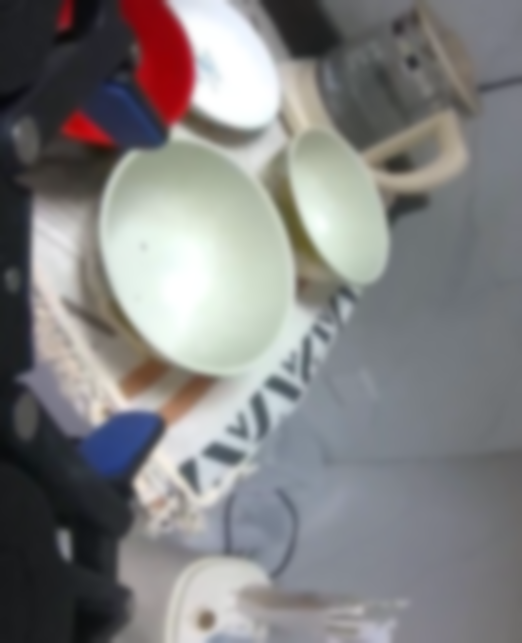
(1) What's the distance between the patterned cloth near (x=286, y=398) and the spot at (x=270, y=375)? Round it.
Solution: 3 cm
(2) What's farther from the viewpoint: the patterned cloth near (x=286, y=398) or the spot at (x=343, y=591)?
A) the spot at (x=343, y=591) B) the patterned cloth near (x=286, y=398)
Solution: A
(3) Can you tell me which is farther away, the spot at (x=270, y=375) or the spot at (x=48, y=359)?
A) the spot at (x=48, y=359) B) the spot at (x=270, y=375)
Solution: B
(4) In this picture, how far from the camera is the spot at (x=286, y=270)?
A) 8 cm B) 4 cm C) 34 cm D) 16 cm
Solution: C
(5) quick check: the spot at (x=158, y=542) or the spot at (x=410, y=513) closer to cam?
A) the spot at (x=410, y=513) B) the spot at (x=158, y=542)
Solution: B
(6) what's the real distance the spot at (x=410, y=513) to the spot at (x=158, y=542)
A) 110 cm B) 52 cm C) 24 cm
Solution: B
